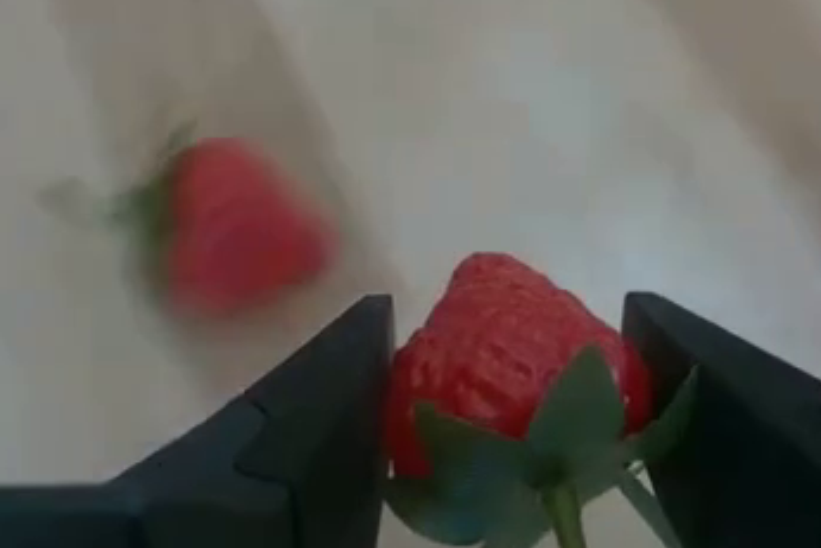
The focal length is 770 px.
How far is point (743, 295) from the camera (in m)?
0.163
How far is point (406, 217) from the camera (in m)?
0.170
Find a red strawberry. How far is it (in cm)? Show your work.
Pixel: (492, 359)
Edges: (393, 375), (616, 330)
Span in the image = sqrt((616 - 393)^2 + (375 - 330)^2) = 227 px
Actual span: about 2.7 cm
Distance = focal length * actual span / span in the image = 770 * 2.7 / 227 = 9.2 cm
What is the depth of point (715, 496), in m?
0.080
